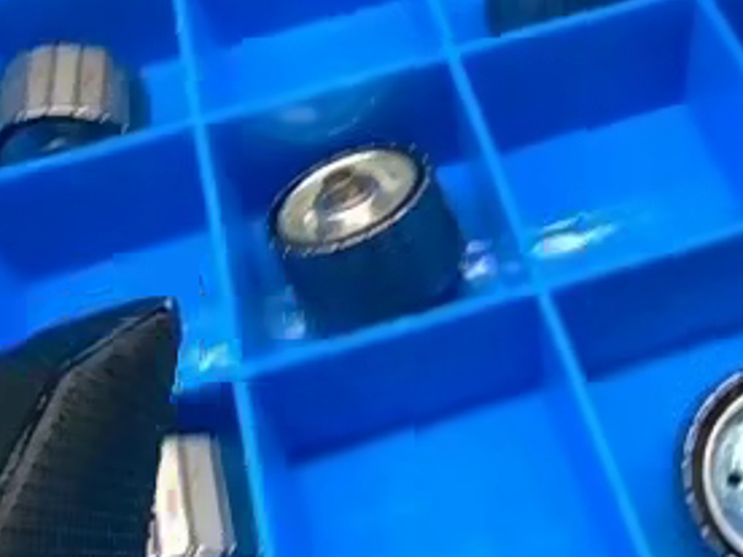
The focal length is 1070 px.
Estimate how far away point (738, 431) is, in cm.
17.1
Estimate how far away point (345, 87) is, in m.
0.206
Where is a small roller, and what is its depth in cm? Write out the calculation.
Pixel: (364, 227)
Endpoints: (286, 268), (446, 204)
Size in pixels = √((446 - 286)² + (268 - 204)²) = 172 px
Physical size ≈ 3.2 cm
Distance from the camera = focal length × physical size / size in pixels = 1070 × 3.2 / 172 = 19.9 cm
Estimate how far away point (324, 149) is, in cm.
21.4
